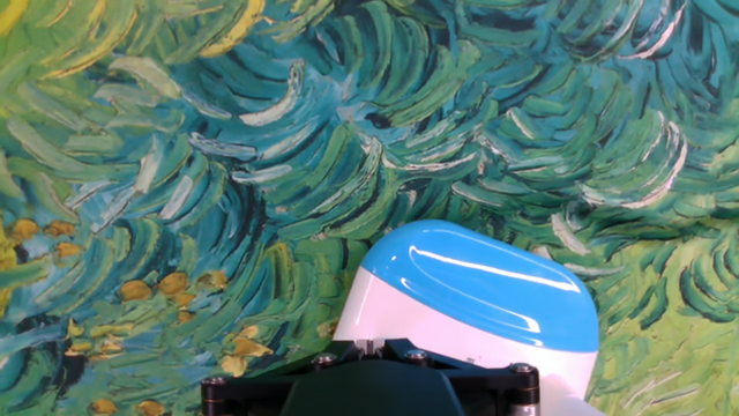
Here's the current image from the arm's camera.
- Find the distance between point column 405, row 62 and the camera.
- 31.9 centimetres, roughly.
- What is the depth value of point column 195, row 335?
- Roughly 29.8 centimetres.
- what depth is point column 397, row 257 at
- The depth is 29.6 centimetres.
